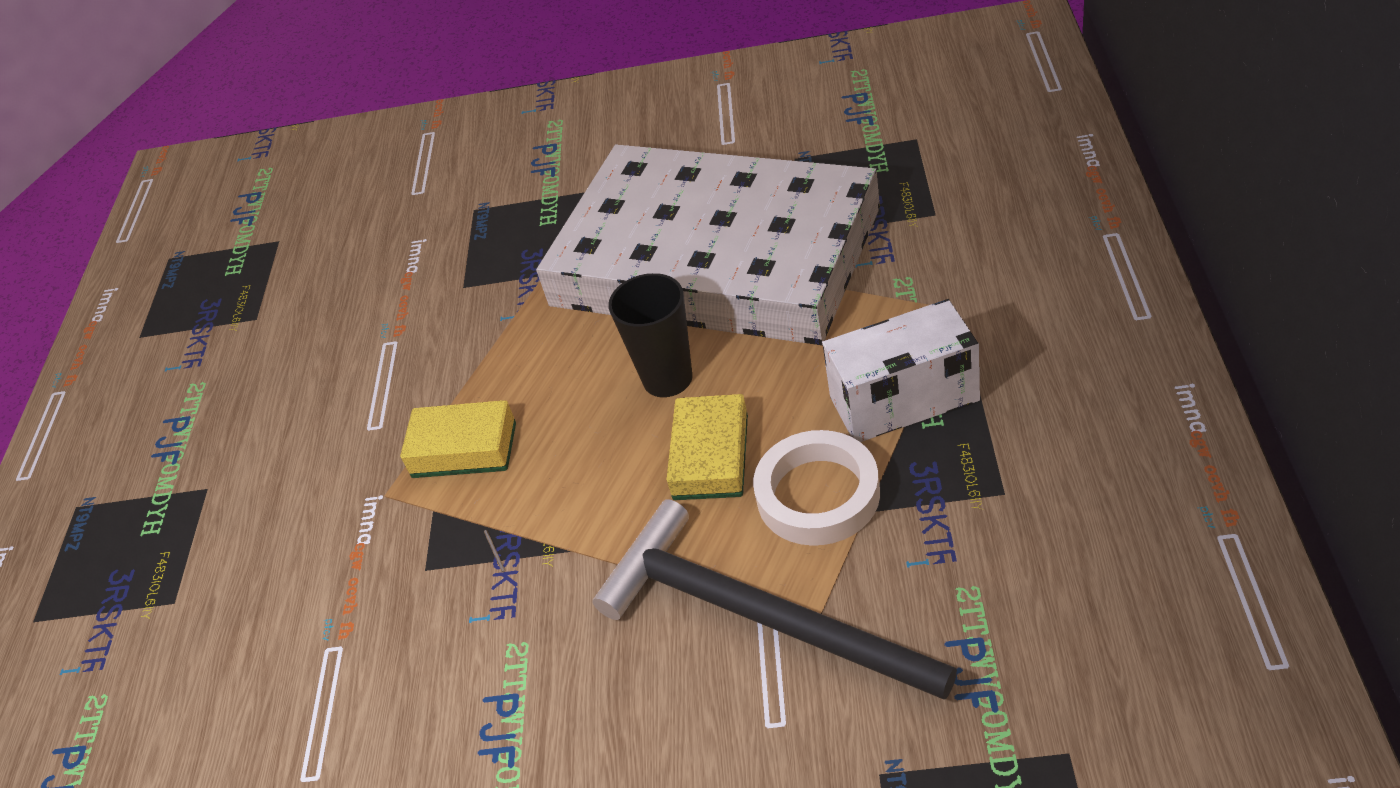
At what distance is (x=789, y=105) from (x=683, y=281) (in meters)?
0.36

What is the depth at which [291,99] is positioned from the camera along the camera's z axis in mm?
3289

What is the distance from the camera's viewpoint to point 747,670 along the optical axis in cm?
101.6

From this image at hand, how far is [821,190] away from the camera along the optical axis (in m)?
1.31

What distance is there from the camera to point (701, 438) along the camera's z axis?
114.5cm

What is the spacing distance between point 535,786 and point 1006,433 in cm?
49.3

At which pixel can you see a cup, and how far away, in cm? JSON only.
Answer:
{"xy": [658, 339], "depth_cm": 116.0}

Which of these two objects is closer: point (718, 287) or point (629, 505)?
point (629, 505)

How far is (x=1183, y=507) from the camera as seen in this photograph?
1049 millimetres

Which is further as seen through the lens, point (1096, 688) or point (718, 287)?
point (718, 287)

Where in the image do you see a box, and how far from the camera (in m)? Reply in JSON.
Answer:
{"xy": [718, 238], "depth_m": 1.288}

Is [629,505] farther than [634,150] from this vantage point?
No

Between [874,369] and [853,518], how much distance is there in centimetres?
13.0

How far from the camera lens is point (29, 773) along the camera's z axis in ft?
3.50

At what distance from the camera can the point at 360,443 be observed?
125.8 centimetres

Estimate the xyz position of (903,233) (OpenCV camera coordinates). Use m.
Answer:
(0.208, -0.164, 1.328)

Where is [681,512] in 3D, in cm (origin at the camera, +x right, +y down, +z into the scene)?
(-1.6, 10.0, 110.3)

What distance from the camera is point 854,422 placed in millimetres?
1128

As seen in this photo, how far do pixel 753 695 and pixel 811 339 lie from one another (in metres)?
0.37
